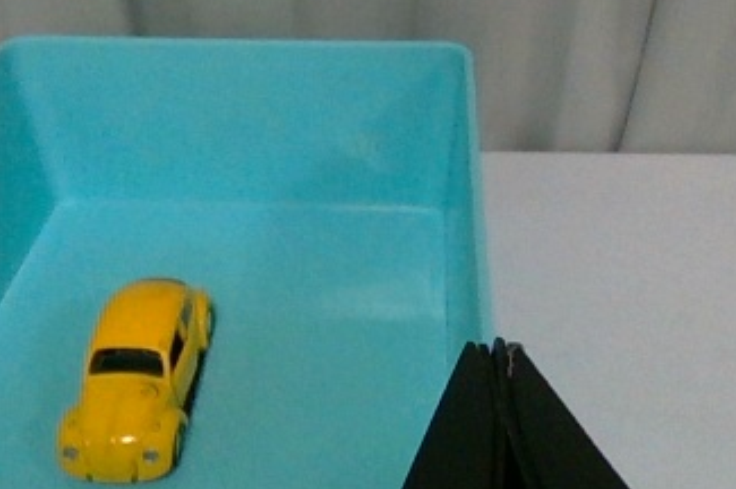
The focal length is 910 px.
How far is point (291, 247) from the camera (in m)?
0.48
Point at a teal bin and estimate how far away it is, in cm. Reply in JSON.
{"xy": [236, 50], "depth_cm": 45.7}
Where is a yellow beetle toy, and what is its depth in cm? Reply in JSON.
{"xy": [137, 379], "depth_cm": 35.8}
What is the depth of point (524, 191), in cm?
53.2
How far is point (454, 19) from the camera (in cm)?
50.9
